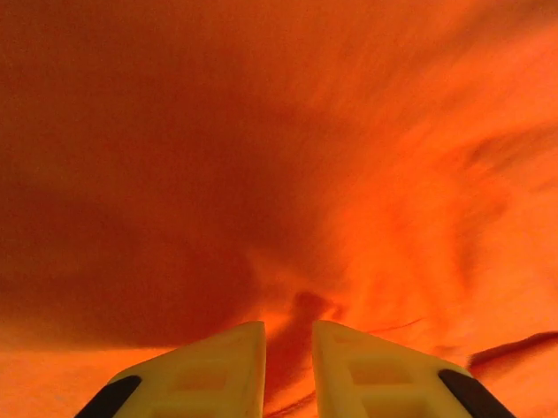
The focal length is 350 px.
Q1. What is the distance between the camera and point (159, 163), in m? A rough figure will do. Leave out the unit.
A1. 0.08

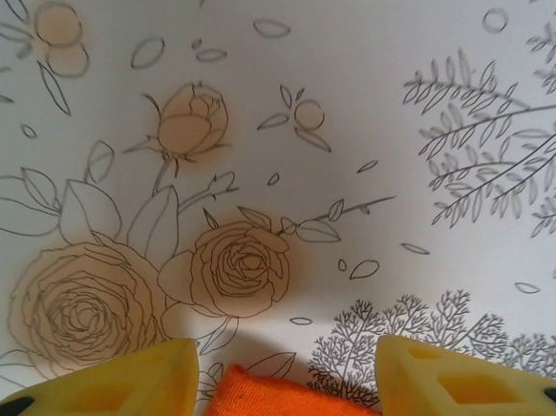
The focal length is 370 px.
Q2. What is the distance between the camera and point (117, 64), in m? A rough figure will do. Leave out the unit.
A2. 0.09

